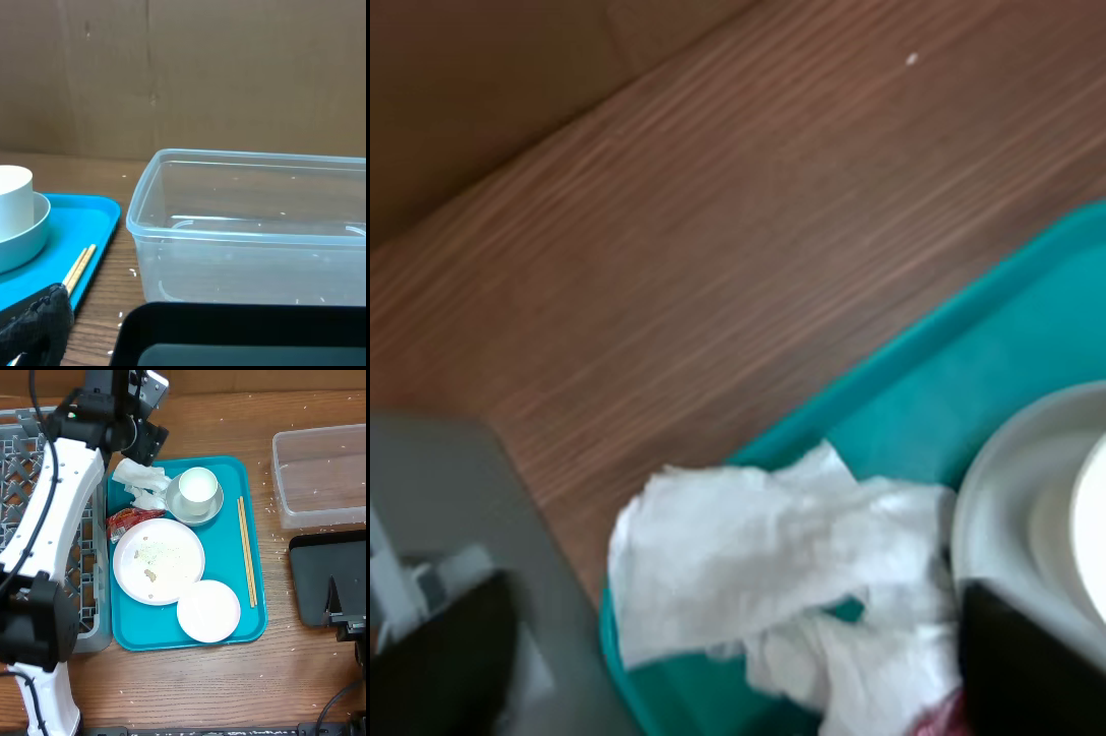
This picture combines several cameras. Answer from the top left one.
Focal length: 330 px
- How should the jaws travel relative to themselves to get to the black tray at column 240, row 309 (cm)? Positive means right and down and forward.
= (+1.0, +13.6, +13.0)
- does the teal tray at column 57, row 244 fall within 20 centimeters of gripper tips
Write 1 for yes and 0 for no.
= 0
